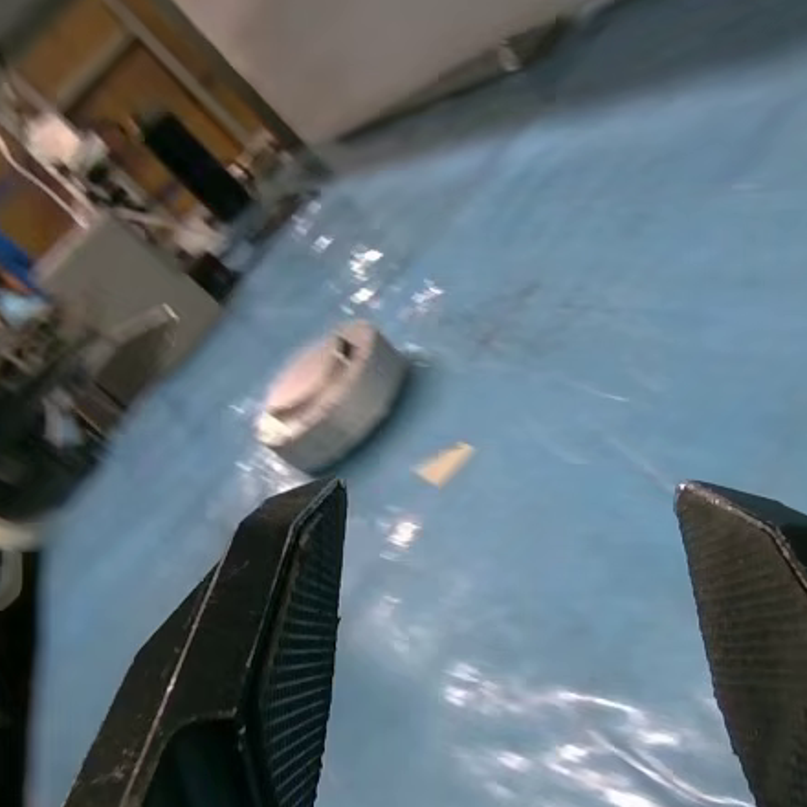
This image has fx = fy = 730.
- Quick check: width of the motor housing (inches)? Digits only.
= 3
